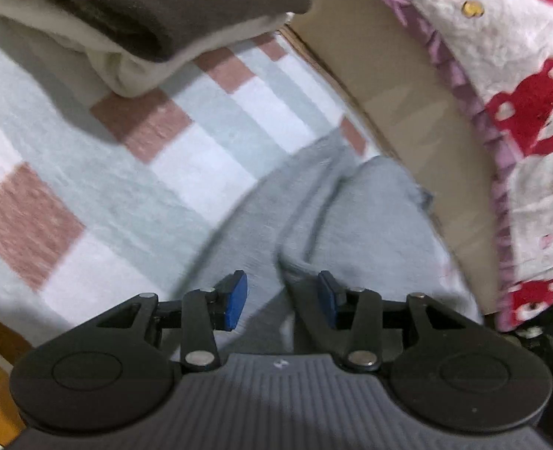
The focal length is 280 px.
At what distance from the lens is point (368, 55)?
0.420 meters

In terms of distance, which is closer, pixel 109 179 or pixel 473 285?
pixel 109 179

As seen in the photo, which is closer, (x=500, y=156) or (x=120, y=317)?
(x=120, y=317)

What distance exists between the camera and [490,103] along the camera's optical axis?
14.28 inches

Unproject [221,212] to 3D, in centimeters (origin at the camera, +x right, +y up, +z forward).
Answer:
(-4.2, 0.9, 20.7)

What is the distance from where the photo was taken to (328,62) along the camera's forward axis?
0.458 metres

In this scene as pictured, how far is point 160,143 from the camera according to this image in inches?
7.52

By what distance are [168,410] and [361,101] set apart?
0.561 metres

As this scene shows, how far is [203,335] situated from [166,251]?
111mm

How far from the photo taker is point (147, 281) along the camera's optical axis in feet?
0.508

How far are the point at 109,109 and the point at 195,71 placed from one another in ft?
0.351

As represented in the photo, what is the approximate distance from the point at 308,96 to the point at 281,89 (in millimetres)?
60

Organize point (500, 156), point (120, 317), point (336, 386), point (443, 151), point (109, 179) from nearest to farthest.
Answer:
point (336, 386) < point (120, 317) < point (109, 179) < point (500, 156) < point (443, 151)

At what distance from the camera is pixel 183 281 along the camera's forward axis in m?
0.170

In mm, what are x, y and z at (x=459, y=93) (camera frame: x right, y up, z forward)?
(341, 241, 384)

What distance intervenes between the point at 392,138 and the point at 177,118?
454 millimetres

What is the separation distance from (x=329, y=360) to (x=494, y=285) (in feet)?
2.911

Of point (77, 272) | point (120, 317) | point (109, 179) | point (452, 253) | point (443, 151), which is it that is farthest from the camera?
point (452, 253)

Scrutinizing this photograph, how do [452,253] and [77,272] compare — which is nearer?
[77,272]

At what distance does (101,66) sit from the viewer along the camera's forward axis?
14.6cm

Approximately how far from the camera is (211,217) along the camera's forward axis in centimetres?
20.1

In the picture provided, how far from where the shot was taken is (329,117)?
387 mm

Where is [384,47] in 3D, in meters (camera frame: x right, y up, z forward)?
(0.197, 0.322, 0.397)
